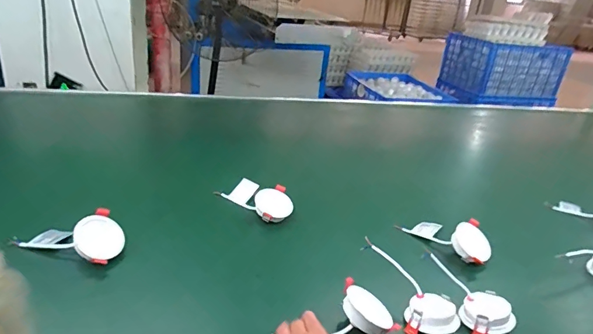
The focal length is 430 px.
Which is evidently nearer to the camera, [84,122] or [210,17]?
[84,122]

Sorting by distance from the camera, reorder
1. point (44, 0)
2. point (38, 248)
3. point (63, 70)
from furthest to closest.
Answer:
1. point (63, 70)
2. point (44, 0)
3. point (38, 248)

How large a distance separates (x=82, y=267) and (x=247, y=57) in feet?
6.671

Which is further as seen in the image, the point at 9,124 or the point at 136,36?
the point at 136,36

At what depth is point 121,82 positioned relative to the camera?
2.400 meters

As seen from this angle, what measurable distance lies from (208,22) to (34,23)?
85.5 centimetres

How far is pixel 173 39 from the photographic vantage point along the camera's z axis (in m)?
2.709

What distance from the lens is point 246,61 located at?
2.497 meters

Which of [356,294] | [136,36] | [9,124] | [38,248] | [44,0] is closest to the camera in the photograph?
[356,294]

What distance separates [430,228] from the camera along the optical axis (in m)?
0.804

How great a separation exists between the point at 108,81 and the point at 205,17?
653 millimetres

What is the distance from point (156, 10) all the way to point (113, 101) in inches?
51.85

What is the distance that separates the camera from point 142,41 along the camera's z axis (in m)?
1.452

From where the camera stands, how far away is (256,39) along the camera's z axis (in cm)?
284.4

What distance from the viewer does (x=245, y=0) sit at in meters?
2.697

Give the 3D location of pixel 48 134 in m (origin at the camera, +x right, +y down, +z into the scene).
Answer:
(-0.766, -0.100, 1.317)

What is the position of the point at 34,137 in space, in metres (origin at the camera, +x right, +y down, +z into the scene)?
(-0.798, -0.090, 1.299)

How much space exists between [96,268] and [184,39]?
7.507 feet

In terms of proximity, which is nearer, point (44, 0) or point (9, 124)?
point (9, 124)

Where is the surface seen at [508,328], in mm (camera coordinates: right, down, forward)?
(290, 220, 581)

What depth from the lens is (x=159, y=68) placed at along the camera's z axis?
8.965 feet

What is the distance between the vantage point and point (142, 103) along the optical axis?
4.680 feet

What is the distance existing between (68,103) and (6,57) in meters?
1.227
